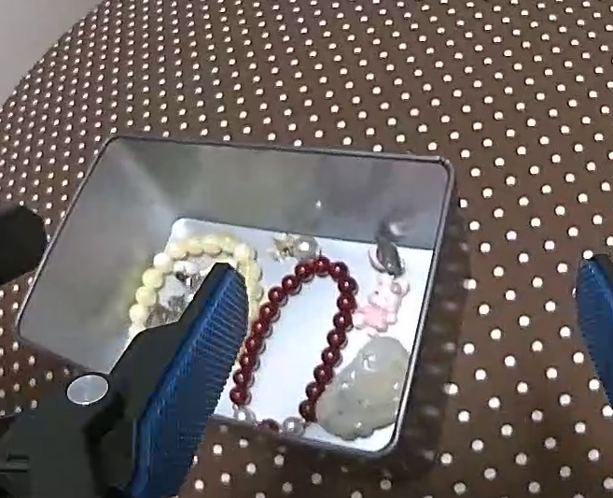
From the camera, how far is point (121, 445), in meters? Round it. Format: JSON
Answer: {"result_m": 0.08}
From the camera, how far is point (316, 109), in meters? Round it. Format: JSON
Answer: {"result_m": 0.30}
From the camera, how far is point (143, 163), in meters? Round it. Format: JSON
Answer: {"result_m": 0.24}
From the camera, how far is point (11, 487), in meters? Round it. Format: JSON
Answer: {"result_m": 0.08}
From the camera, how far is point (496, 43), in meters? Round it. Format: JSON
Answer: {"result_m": 0.28}
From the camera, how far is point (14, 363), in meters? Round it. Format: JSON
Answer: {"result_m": 0.27}
